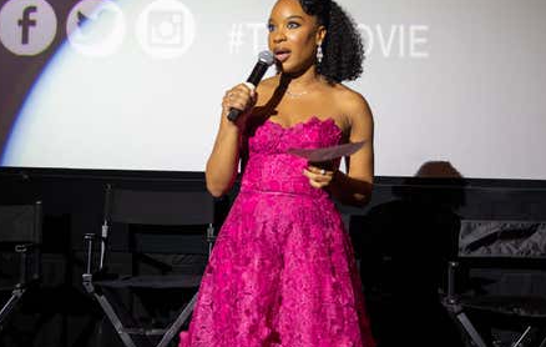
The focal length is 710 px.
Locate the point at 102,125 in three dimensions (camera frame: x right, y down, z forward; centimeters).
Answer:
(-87, -25, 362)

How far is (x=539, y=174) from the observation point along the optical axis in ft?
11.7

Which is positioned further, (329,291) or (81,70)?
(81,70)

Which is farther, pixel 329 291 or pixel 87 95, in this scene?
pixel 87 95

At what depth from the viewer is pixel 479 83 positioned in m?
3.61

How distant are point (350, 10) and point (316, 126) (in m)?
1.89

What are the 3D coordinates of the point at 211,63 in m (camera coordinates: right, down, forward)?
(-0.32, -0.56, 3.64)

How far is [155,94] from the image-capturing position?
143 inches

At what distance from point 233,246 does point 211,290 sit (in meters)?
0.13

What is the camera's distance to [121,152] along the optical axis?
3.62 m

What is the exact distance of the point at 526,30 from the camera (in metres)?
3.63

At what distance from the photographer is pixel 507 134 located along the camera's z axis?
141 inches

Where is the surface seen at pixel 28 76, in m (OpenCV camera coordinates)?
(-1.27, -0.50, 3.65)

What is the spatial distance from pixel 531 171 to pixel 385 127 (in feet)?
2.45

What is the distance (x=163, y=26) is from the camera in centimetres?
367

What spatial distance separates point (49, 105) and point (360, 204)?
6.92 feet

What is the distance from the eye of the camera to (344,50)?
222cm

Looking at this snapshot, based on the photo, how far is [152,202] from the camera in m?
3.45

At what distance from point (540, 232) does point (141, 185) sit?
196cm

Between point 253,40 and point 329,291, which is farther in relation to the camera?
point 253,40

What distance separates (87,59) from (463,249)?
2.10 meters
